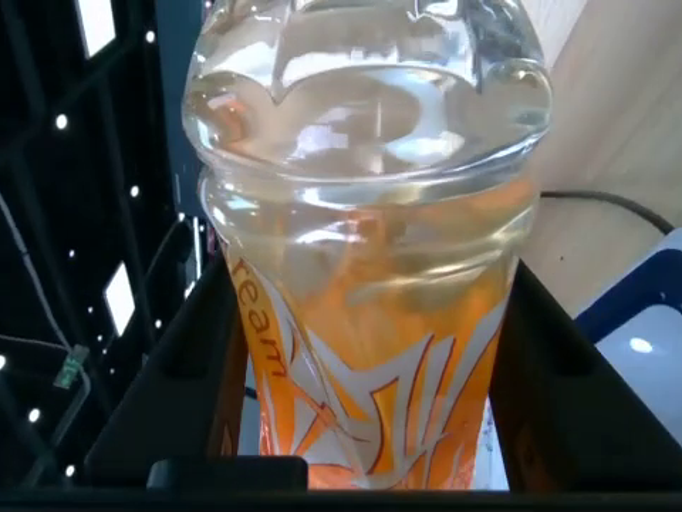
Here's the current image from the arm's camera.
- Which of pixel (645,352) or pixel (564,218) is the shorter distance from the camera? Tell me briefly.
- That would be pixel (645,352).
- Which of pixel (667,43) or pixel (570,80) is the shorter distance from the camera? Tell me briefly.
- That would be pixel (667,43).
- Which of pixel (630,360) or pixel (594,123) is the shorter distance from the camera? Tell me briefly.
- That would be pixel (630,360).
- From this vantage point, how far off is pixel (596,34)? Tell me briefly.
- Approximately 14.2 inches.
